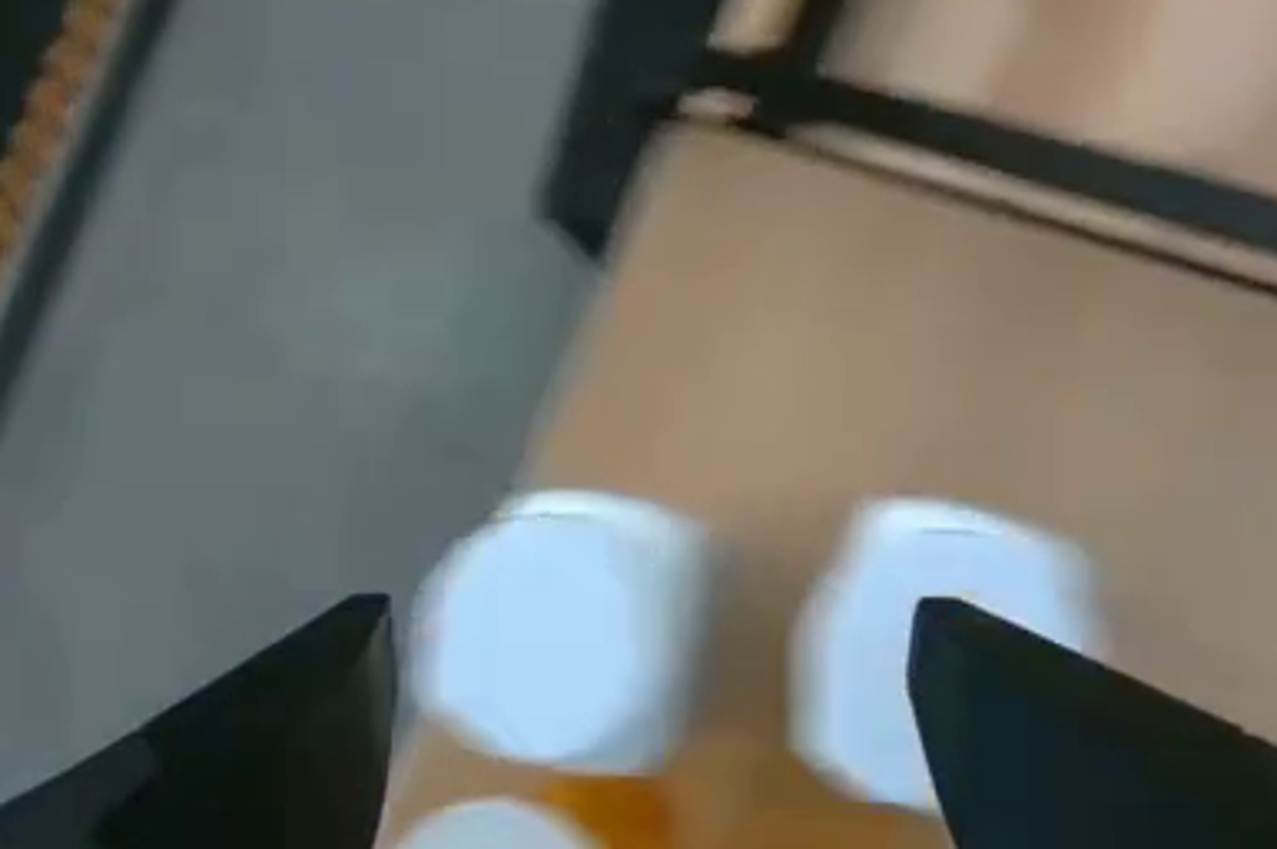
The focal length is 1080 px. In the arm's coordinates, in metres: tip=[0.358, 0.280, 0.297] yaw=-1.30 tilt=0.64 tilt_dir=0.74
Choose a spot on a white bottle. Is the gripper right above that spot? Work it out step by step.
White bottle: pixel (568, 595)
Where the gripper would land: (809, 665)
Error right in the image: about -0.027 m
Error up in the image: about 0.010 m
Image right, in the arm's axes = (cos(yaw), sin(yaw)) = (cos(-1.30), sin(-1.30)) = (0.267, -0.964)
Image up, in the arm's axes = (-sin(yaw), cos(yaw)) = (0.964, 0.267)
Move = error right * image right + error up * image up = -0.027 * (0.267, -0.964) + 0.010 * (0.964, 0.267) = (0.002, 0.029) m
Target = tip + move = (0.358, 0.280) + (0.002, 0.029) = (0.360, 0.309) m
Length of the move = sqrt(0.002^2 + 0.029^2) = 0.029 m
Lined up (within 0.02 m)? 0.029 >= 0.02, so no
